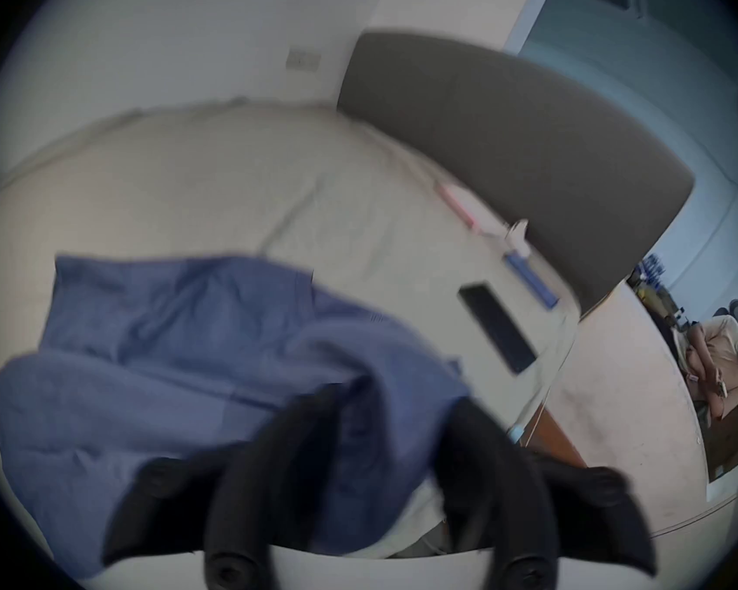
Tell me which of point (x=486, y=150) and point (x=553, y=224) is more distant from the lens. It's point (x=486, y=150).
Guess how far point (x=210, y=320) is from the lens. Point (x=210, y=320) sits about 202 mm away.
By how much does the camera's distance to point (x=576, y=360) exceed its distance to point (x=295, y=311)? Just about 386 mm.
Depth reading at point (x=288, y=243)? 316 mm or so.
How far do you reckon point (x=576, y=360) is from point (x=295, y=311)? Best guess: 873 mm.
